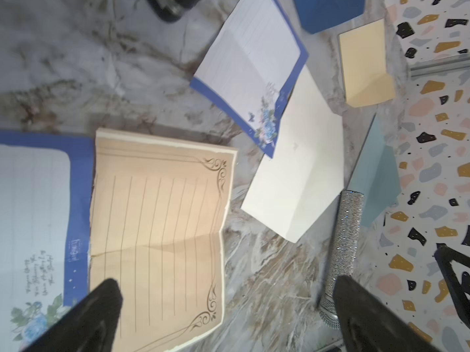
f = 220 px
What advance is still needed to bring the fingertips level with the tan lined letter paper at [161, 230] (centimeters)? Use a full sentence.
Only counting the approach direction, the tan lined letter paper at [161, 230] is forward of the fingertip plane by 9.6 centimetres.
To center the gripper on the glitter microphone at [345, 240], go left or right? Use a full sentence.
With the gripper as reference, the glitter microphone at [345, 240] sits to the right.
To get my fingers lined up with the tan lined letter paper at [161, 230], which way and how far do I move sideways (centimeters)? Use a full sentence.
In the left-right direction, the tan lined letter paper at [161, 230] is displaced from the claw by 6.2 centimetres to the left.
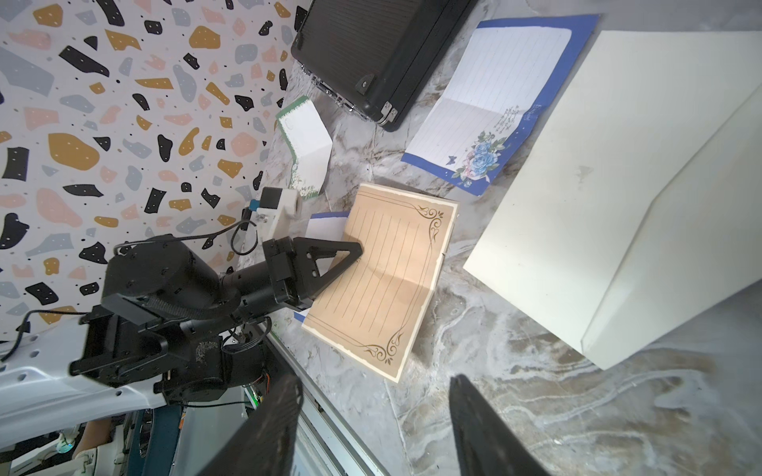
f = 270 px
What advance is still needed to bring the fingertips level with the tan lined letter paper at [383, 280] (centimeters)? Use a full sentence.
Only counting the approach direction, the tan lined letter paper at [383, 280] is forward of the fingertip plane by 19.2 centimetres.
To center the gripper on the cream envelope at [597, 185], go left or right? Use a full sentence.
With the gripper as reference, the cream envelope at [597, 185] sits to the right.
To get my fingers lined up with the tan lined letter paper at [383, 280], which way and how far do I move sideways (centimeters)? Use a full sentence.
In the left-right direction, the tan lined letter paper at [383, 280] is displaced from the claw by 0.8 centimetres to the right.
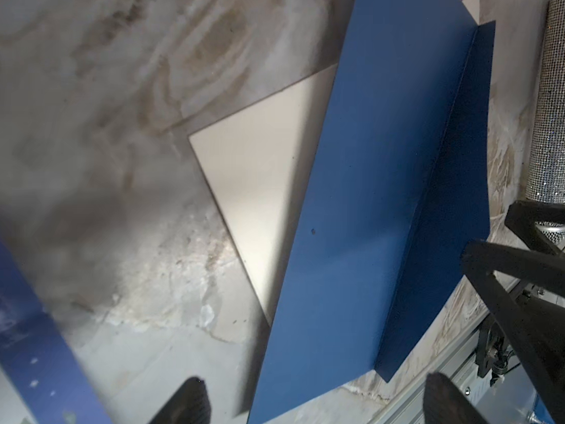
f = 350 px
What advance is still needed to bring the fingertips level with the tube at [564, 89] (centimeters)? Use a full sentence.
Only counting the approach direction, the tube at [564, 89] is forward of the fingertip plane by 27.4 centimetres.
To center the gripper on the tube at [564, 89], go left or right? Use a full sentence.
With the gripper as reference, the tube at [564, 89] sits to the right.
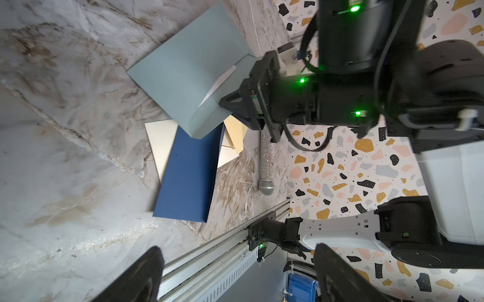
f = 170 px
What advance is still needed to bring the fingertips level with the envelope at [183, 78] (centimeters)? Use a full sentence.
Only counting the approach direction, the envelope at [183, 78] is forward of the fingertip plane by 21.4 centimetres.
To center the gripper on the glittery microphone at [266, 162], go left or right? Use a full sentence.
With the gripper as reference, the glittery microphone at [266, 162] sits to the right.
